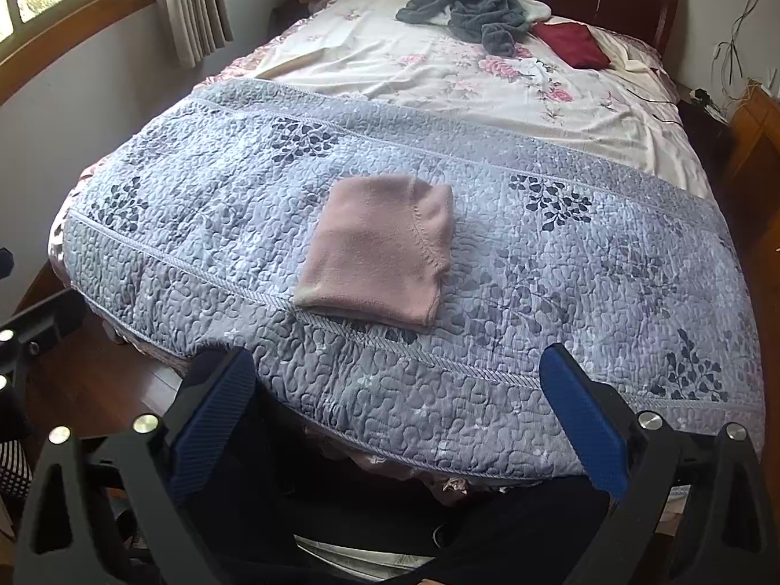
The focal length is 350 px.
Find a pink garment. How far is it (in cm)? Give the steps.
Location: (375, 262)
Edges: (314, 232), (449, 260)
Apparent span = √((449 − 314)² + (260 − 232)²) = 138 px
Actual span ≈ 22.0 cm
Distance = focal length × actual span / apparent span = 350 × 22.0 / 138 = 55.8 cm
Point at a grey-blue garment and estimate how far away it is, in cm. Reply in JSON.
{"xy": [488, 14], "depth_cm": 122.7}
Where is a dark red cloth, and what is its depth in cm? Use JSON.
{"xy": [571, 40], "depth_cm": 123.4}
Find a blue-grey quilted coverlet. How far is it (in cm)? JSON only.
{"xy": [189, 231], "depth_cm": 57.9}
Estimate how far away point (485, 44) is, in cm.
118.8
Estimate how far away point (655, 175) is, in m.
0.80
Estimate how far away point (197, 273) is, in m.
0.53
